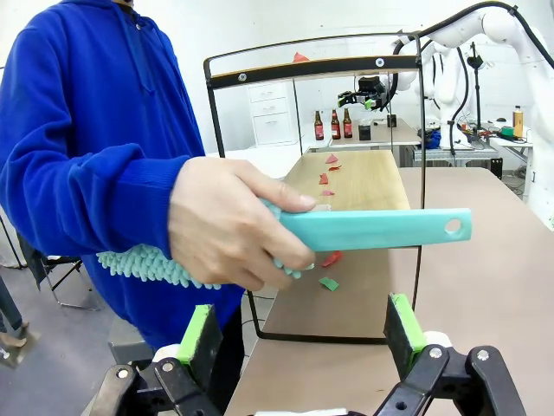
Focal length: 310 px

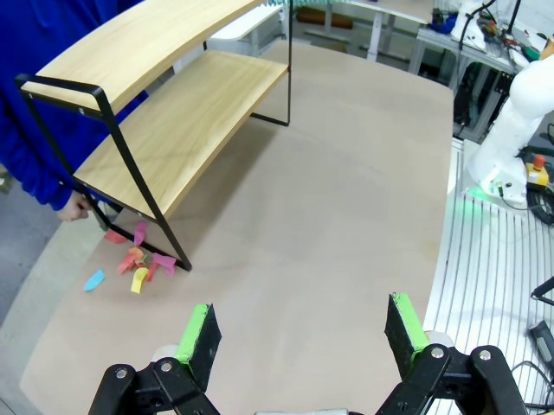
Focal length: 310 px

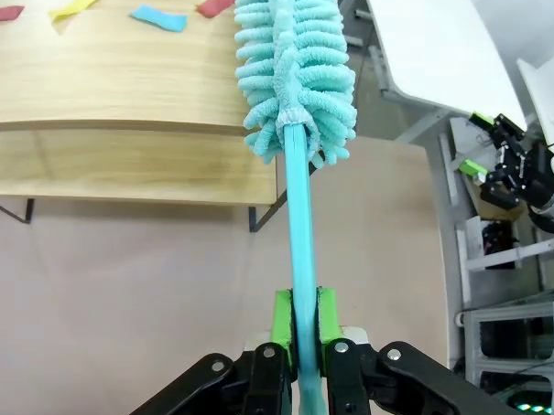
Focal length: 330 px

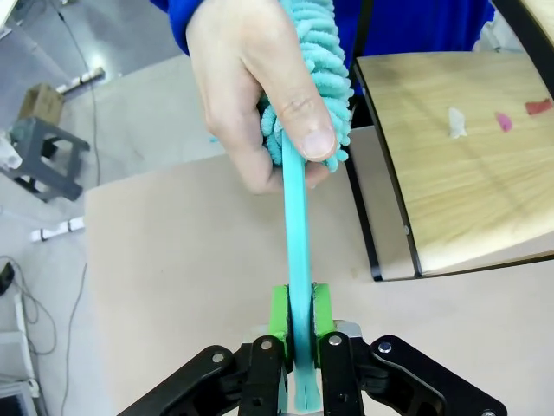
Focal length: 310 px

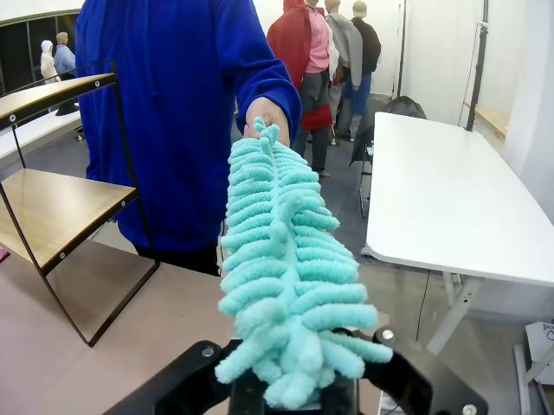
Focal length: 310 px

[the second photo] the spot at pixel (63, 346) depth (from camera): 43 centimeters.
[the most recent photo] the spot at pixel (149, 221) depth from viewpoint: 71 centimeters.
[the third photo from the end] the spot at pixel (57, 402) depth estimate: 39 centimeters.
